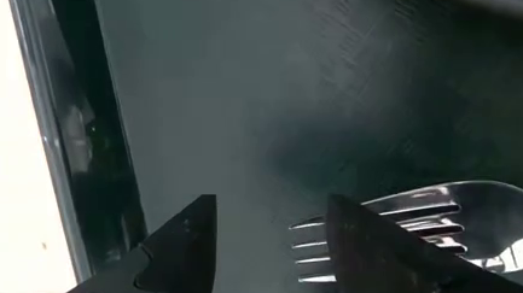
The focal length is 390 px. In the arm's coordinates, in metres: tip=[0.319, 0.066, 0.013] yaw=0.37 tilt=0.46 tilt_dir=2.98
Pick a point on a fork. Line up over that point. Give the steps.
Fork: at (480, 218)
Spot straight below the gripper: (299, 195)
Error right in the image ≈ 0.052 m
Error up in the image ≈ 0.000 m
Image right, in the arm's axes = (cos(yaw), sin(yaw)) = (cos(0.37), sin(0.37)) = (0.932, 0.362)
Image up, in the arm's axes = (-sin(yaw), cos(yaw)) = (-0.362, 0.932)
Move = error right × image right + error up × image up = 0.052 × (0.932, 0.362) + 0.000 × (-0.362, 0.932) = (0.048, 0.019) m
New position = tip + move = (0.319, 0.066) + (0.048, 0.019) = (0.367, 0.085) m
Distance to move = √(0.048² + 0.019²) = 0.052 m
Lined up before moving (within 0.02 m)? 0.052 ≥ 0.02, so no
